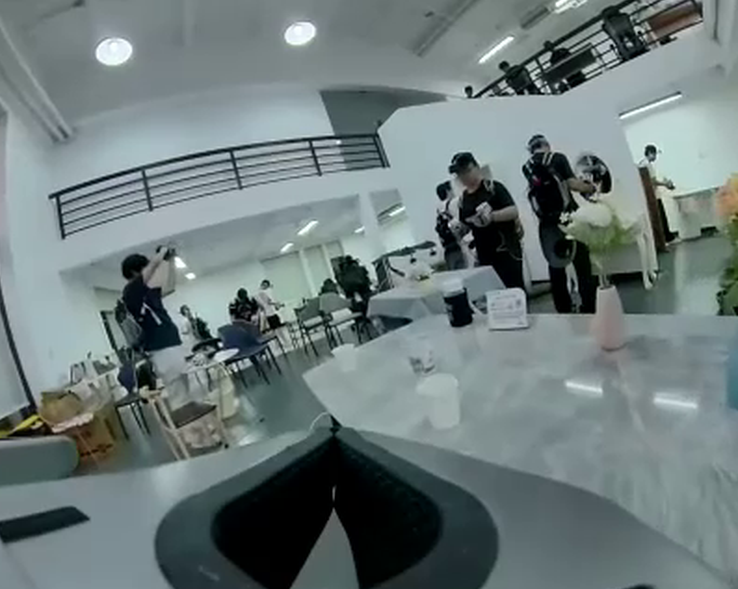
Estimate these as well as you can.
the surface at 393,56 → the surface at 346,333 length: 628 centimeters
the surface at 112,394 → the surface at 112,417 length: 44 centimeters
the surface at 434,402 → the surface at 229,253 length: 545 centimeters
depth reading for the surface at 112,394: 243 centimeters
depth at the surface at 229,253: 501 centimeters
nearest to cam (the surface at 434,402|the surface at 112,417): the surface at 434,402
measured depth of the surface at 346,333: 445 centimeters
